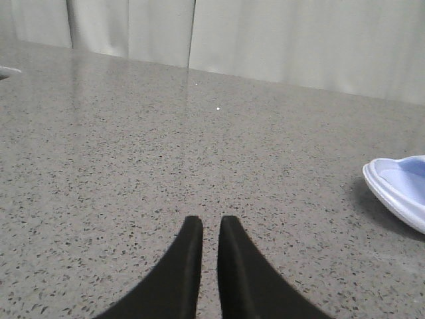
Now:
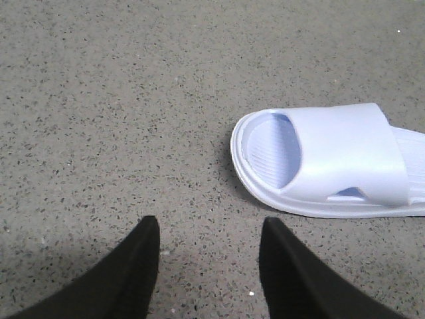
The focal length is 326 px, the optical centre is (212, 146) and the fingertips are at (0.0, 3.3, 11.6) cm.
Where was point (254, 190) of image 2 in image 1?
[398, 206]
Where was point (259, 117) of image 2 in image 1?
[385, 161]
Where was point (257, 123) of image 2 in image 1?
[386, 166]
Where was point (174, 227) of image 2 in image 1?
[318, 235]
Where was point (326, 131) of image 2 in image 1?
out of view
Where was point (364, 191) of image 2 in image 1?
out of view
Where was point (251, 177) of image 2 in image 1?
[392, 193]
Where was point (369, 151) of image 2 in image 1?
out of view
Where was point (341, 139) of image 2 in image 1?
out of view
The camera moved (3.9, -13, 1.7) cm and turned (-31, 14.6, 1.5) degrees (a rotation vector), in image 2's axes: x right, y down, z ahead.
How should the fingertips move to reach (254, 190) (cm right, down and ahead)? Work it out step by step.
Match in image 1: (398, 206)
Lens distortion: small
Corrected for the turn = (398, 206) rotated by (31, -14.6, -1.5) degrees = (304, 22)
Parallax in y = 22 - 190 = -168 px
Pixels from centre = 22 - 146 = -124 px
Depth = (focal length * move down - pixels from centre * move ahead) / parallax = (326 * (-13) - (-124) * 1.7) / (-168) = (-4238 - (-210.8)) / (-168) = -4027.2 / (-168) = 24.0 cm
Right of the camera = (x - centre x) * depth / focal length = (254 - 212) * 24.0 / 326 = 3.1 cm
Down from the camera = (y - centre y) * depth / focal length = (190 - 146) * 24.0 / 326 = 3.2 cm
Offset = (right, down, depth) - fingertips = (3.1, 3.2, 24.0) - (0.0, 3.3, 11.6) = (3.1, -0.1, 12.4) cm
Would the fingertips close on that exact spot? no
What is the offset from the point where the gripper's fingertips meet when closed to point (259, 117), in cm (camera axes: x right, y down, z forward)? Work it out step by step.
Match in image 1: (385, 161)
Lens distortion: small
Corrected for the turn = (385, 161) rotated by (31, -14.6, -1.5) degrees = (301, -26)
Parallax in y = -26 - 117 = -143 px
Pixels from centre = -26 - 146 = -172 px
Depth = (focal length * move down - pixels from centre * move ahead) / parallax = (326 * (-13) - (-172) * 1.7) / (-143) = (-4238 - (-292.4)) / (-143) = -3945.6 / (-143) = 27.6 cm
Right of the camera = (x - centre x) * depth / focal length = (259 - 212) * 27.6 / 326 = 4.0 cm
Down from the camera = (y - centre y) * depth / focal length = (117 - 146) * 27.6 / 326 = -2.5 cm
Offset = (right, down, depth) - fingertips = (4.0, -2.5, 27.6) - (0.0, 3.3, 11.6) = (4.0, -5.8, 16.0) cm
Would the fingertips close on that exact spot? no
